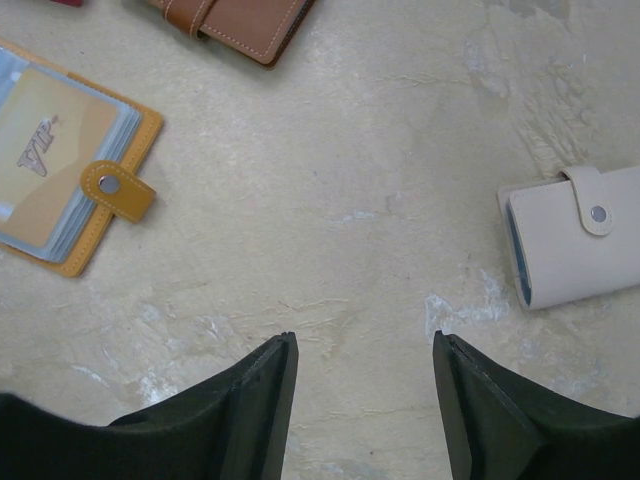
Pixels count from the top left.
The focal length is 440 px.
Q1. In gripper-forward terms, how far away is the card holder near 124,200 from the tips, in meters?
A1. About 0.098 meters.

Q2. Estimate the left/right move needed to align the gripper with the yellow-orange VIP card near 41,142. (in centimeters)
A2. 17.3 centimeters to the left.

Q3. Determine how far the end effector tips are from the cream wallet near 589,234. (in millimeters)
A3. About 184 millimeters.

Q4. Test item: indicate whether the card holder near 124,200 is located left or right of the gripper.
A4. Left.

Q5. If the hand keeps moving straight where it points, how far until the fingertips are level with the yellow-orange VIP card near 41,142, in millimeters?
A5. About 125 millimeters.

